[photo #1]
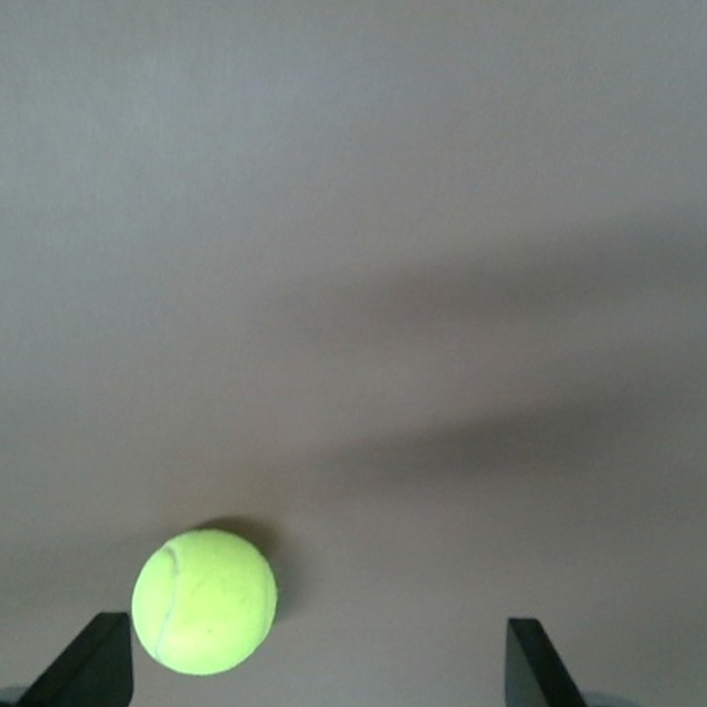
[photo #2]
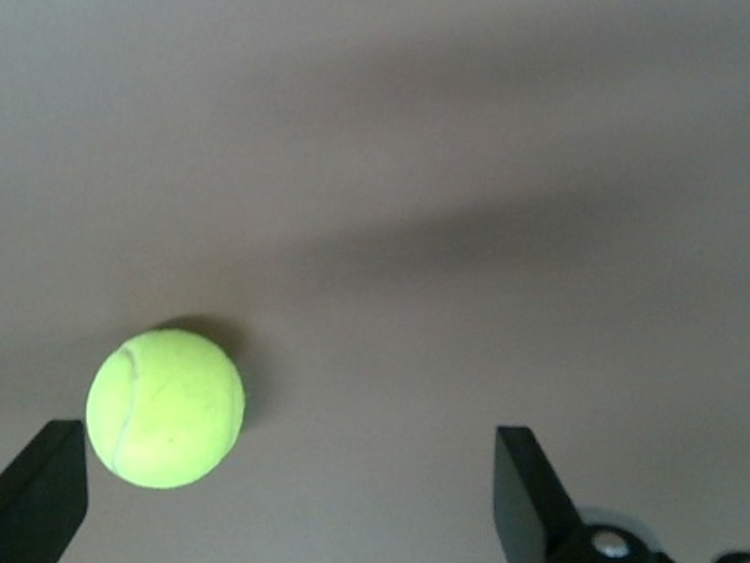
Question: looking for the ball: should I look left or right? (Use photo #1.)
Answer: Left

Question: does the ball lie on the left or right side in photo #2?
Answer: Left

